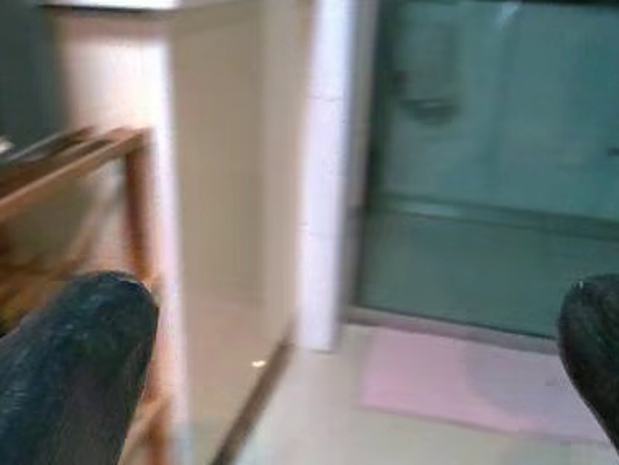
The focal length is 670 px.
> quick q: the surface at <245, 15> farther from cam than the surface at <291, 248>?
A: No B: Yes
A
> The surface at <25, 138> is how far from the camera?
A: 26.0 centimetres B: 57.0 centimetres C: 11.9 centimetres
B
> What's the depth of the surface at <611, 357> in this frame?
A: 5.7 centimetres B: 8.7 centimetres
B
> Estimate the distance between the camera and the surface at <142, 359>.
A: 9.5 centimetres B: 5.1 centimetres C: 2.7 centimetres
A
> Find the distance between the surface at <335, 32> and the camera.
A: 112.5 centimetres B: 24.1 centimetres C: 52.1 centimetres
A
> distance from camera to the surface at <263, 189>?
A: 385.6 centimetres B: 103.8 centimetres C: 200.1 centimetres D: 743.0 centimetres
B
